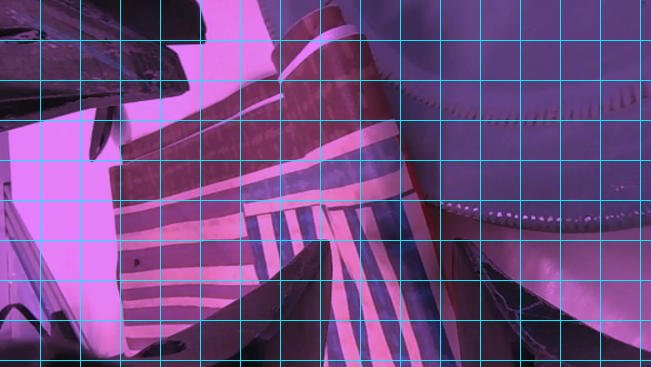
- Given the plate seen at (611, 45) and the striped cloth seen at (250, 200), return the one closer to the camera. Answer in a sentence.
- Of the plate seen at (611, 45) and the striped cloth seen at (250, 200), nearest the camera position is the plate.
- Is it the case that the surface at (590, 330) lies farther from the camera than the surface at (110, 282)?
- no
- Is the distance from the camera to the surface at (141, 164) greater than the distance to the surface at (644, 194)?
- yes
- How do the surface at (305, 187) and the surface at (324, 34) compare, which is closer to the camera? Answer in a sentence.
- Comparing the surface at (305, 187) with the surface at (324, 34), the nearer to the camera is the surface at (324, 34).
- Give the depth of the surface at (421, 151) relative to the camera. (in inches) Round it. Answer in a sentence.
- The surface at (421, 151) lies at roughly 6 in from the camera.
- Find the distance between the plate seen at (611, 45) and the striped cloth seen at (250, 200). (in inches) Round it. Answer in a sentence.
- From the plate seen at (611, 45) to the striped cloth seen at (250, 200) it is 7 in.
